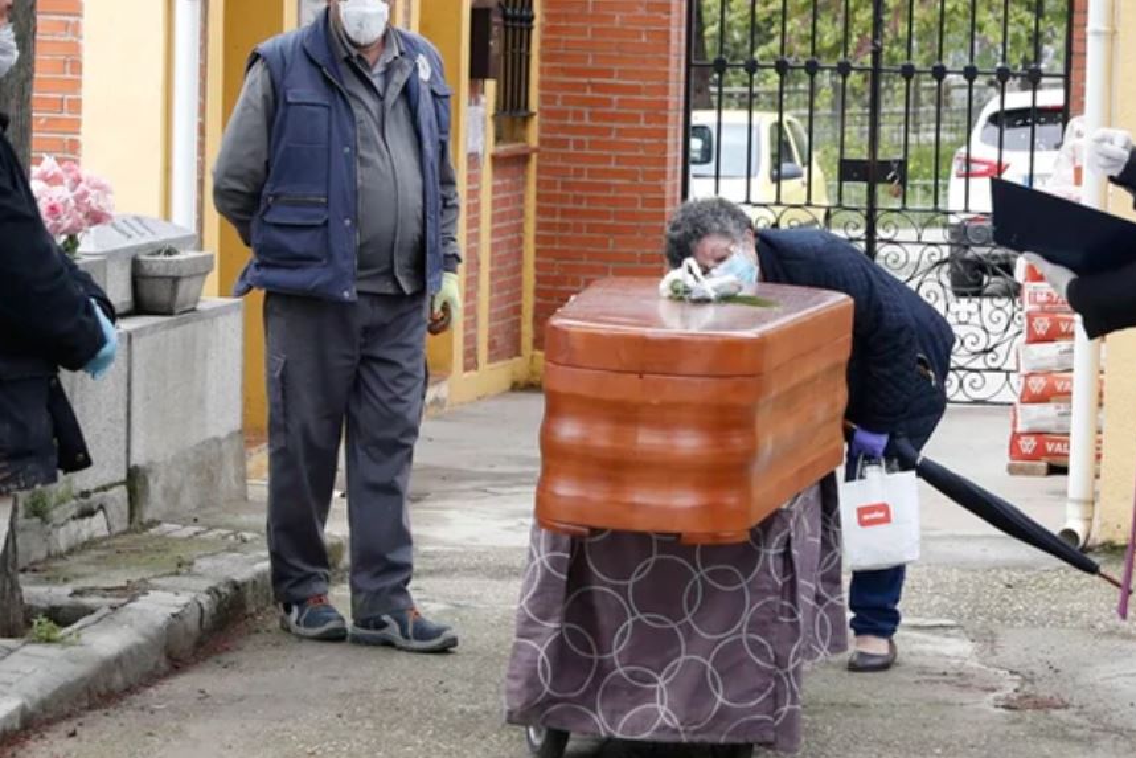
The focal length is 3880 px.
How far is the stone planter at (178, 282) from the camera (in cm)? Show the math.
Edge pixels: (132, 270), (212, 270)
Physical size: about 27.7 cm
Size in pixels = 212 - 132 = 80 px
Distance from the camera = focal length * physical size / size in pixels = 3880 * 27.7 / 80 = 1343.5 cm
